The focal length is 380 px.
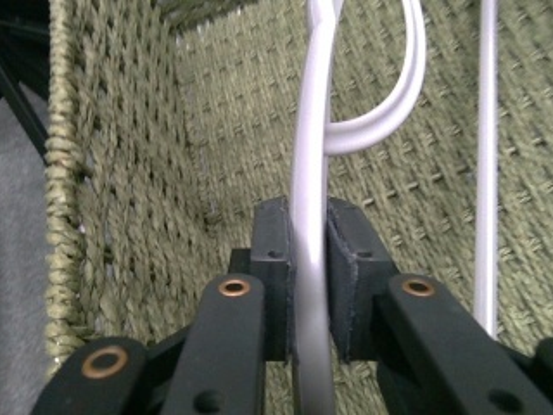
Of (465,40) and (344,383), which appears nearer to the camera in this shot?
(344,383)

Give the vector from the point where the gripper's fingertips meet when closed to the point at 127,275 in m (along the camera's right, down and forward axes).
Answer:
(-0.054, 0.014, 0.004)

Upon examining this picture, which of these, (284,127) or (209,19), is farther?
(209,19)

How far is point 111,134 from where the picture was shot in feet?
0.445

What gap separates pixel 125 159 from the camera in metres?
0.140

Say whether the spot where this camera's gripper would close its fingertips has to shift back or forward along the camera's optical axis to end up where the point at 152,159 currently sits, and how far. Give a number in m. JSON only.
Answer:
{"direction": "forward", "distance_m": 0.054}

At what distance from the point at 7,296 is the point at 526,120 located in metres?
1.223

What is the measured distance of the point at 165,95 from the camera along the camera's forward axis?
0.218 meters

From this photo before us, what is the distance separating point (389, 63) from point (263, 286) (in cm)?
19.8

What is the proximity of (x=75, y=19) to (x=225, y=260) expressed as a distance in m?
0.127

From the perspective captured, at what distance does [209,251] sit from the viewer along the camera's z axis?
7.95 inches

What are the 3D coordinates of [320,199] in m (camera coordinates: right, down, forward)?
(0.011, -0.002, 0.097)

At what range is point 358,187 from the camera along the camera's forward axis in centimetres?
20.1

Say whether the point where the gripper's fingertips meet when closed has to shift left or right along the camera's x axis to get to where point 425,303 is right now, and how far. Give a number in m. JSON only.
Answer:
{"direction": "right", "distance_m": 0.020}

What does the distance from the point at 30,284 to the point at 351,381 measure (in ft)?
3.621

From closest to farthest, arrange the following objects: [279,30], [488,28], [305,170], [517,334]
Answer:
[305,170] → [517,334] → [488,28] → [279,30]

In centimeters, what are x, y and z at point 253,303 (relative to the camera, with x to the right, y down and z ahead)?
(-0.4, 1.7, 6.7)

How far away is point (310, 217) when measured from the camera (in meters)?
0.094

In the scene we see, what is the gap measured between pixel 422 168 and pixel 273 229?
135 millimetres

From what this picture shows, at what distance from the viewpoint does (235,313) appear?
0.209 ft

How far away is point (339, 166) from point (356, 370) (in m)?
0.103

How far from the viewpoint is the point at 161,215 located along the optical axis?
0.156 metres

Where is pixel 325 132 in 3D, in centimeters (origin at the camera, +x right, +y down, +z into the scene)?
(1.4, -2.2, 10.8)

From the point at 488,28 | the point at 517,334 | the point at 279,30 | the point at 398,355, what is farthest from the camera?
the point at 279,30

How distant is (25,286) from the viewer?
3.298 feet

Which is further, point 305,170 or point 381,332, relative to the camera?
point 305,170

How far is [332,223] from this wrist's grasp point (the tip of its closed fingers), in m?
0.020
